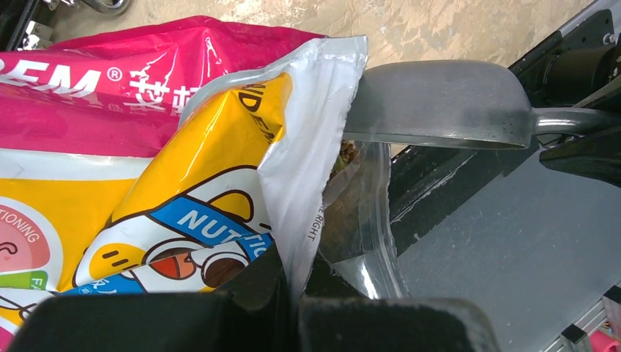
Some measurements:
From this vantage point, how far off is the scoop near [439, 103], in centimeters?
About 13.5 centimeters.

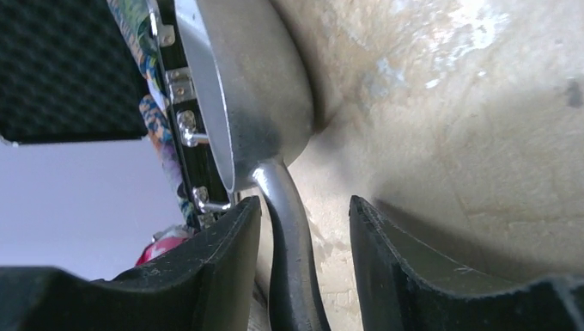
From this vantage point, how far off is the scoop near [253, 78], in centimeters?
About 13.9 centimeters.

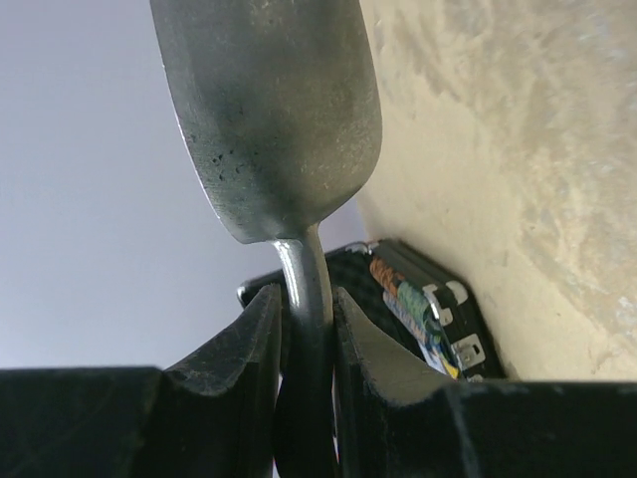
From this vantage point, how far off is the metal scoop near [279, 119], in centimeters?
About 8.7 centimeters.

